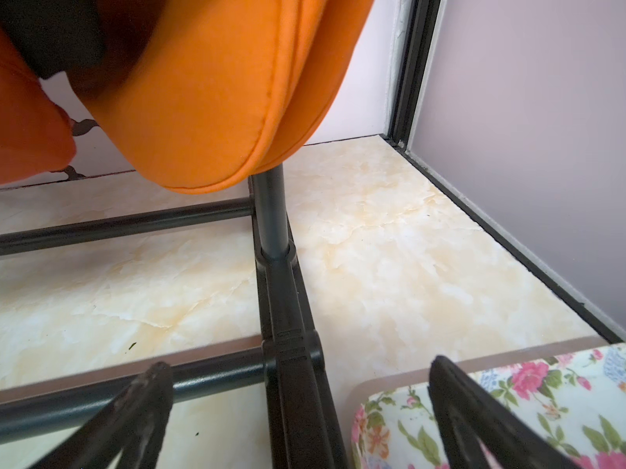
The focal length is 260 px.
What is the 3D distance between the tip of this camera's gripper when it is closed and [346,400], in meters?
0.101

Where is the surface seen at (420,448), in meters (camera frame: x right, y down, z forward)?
(0.061, 0.116, 0.159)

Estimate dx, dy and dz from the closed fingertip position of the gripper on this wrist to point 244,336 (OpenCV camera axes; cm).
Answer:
(-5.5, 2.7, 11.2)

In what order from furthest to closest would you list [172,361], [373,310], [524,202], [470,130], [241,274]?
[470,130] > [524,202] > [241,274] > [373,310] > [172,361]

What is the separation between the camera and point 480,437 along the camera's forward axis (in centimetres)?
7.7

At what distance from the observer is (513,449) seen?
68mm

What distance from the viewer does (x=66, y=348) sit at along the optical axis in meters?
0.198

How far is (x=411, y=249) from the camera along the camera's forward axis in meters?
0.276

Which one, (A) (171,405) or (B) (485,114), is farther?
(B) (485,114)

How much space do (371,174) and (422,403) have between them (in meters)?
0.279

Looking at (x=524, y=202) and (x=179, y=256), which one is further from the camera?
(x=524, y=202)

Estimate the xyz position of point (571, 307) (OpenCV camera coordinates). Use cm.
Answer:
(21.6, 5.7, 23.4)

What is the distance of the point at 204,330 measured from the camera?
211 millimetres

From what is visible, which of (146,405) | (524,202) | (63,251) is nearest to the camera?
(146,405)

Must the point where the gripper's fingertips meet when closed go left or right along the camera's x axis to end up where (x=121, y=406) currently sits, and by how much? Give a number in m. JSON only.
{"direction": "left", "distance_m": 0.051}

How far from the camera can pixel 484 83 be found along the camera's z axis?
343 millimetres

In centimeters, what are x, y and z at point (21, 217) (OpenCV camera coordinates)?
(-38.0, -2.0, 32.3)

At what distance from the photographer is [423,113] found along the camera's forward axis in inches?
17.92

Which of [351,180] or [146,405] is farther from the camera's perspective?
[351,180]

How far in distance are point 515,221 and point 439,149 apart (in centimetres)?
15.7

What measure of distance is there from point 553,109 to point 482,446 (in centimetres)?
32.9

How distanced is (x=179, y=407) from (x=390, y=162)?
379 mm

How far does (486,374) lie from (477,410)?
0.443ft

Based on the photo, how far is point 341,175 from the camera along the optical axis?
15.12 inches

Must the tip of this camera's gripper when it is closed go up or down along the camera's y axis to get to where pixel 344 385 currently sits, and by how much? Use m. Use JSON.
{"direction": "down", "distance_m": 0.049}

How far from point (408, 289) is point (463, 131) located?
0.267 meters

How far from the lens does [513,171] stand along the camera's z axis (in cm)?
33.0
